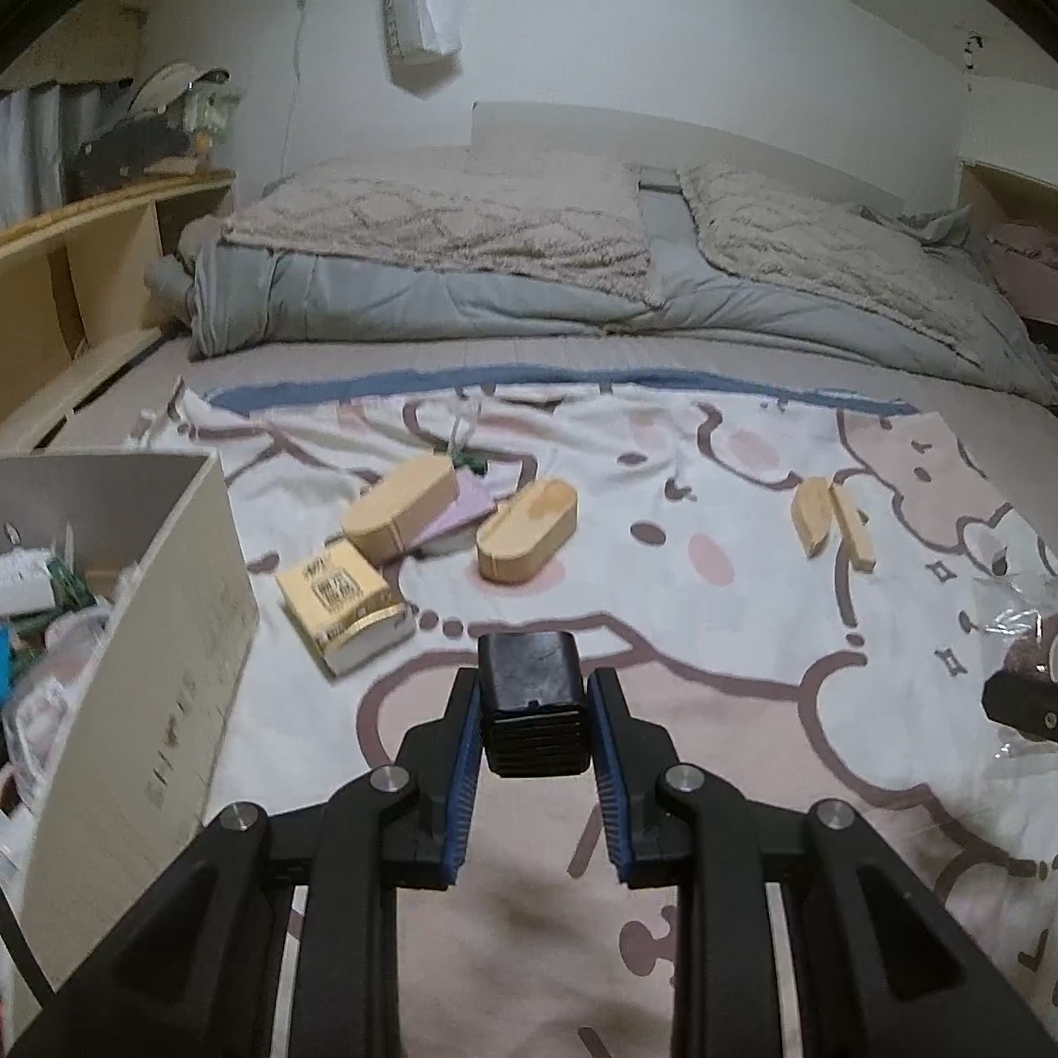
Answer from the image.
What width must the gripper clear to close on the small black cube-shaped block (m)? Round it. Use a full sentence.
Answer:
The small black cube-shaped block measures 0.02 meters across.
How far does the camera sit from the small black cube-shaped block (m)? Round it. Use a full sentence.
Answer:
The distance from the camera to the small black cube-shaped block is 0.11 meters.
